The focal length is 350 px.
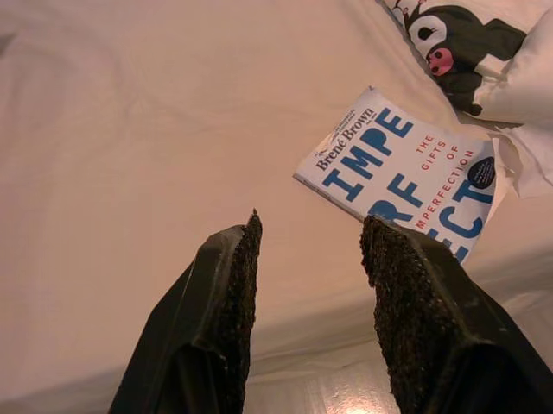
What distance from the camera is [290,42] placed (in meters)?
0.55

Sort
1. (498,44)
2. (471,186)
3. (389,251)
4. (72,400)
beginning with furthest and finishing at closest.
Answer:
(498,44), (471,186), (72,400), (389,251)

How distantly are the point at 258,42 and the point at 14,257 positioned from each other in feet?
1.45

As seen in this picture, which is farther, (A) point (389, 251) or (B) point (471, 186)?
(B) point (471, 186)

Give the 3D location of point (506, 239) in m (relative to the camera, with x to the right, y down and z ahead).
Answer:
(0.249, 0.039, 0.379)

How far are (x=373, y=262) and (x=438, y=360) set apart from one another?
0.131ft

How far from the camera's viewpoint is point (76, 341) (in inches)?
12.92

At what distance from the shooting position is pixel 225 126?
0.46 metres

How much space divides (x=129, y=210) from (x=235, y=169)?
0.13 meters

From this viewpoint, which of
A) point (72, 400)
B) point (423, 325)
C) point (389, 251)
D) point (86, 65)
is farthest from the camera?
point (86, 65)

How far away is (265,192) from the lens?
1.343ft

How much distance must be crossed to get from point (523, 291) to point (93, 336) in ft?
1.75

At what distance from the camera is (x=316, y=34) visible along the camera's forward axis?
0.56m

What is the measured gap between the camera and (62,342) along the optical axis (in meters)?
0.33

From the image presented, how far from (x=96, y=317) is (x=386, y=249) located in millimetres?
337

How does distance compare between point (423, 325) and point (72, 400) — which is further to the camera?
point (72, 400)

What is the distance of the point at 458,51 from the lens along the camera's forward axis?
0.47m

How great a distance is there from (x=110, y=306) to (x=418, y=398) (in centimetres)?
34.3

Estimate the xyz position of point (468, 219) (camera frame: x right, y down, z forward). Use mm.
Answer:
(199, 16, 363)

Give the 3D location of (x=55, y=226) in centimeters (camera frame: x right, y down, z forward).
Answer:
(-24.7, 2.5, 38.6)

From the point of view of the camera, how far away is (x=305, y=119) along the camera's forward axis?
0.47 metres

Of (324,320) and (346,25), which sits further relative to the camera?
(346,25)

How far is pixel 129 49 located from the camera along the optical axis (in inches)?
21.60
